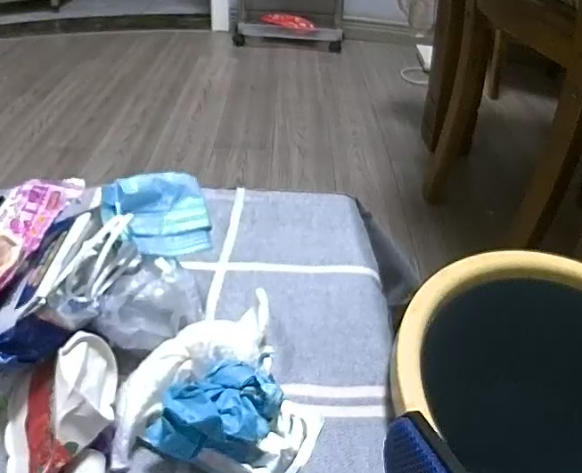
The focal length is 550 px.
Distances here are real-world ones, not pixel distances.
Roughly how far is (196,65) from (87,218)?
1.271 m

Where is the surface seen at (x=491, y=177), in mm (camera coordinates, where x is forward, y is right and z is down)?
(1089, 422, -124)

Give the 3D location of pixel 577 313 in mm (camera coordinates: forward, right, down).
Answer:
(410, 242, 58)

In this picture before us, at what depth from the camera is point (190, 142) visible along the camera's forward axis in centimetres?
110.4

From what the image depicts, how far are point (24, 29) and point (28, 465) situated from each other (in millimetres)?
2125

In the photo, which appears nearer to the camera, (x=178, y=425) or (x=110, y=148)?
(x=178, y=425)

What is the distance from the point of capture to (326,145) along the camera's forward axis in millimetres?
1127

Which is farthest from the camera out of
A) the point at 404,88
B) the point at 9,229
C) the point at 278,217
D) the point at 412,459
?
the point at 404,88

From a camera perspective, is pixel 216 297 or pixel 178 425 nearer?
pixel 178 425

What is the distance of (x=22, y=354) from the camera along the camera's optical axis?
270 mm

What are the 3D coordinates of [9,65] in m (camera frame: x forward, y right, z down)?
(1.546, -0.881, -0.574)

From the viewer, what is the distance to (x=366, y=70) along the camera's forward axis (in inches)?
61.04

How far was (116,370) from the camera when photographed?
0.286 metres

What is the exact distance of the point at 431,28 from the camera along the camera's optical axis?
1089 mm

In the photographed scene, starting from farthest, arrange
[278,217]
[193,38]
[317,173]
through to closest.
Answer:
1. [193,38]
2. [317,173]
3. [278,217]

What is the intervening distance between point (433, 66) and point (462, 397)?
2.735 ft

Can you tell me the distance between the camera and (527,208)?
0.650 m

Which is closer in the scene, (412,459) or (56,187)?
(412,459)

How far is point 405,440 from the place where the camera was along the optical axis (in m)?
0.106

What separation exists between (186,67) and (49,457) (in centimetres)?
140.2

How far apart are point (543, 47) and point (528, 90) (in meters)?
1.102

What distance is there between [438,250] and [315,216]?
1.455 ft

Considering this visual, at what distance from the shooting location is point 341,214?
0.494 meters
